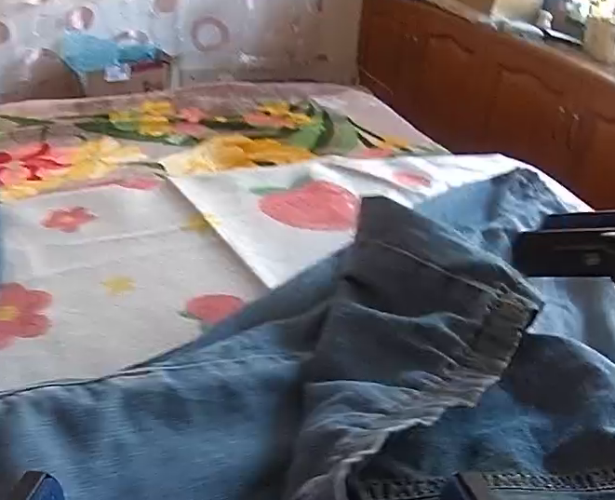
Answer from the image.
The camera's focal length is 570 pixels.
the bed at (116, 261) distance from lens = 33 cm
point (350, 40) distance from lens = 227 cm
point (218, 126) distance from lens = 128 cm
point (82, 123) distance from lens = 121 cm
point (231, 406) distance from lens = 19 cm
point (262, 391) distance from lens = 19 cm
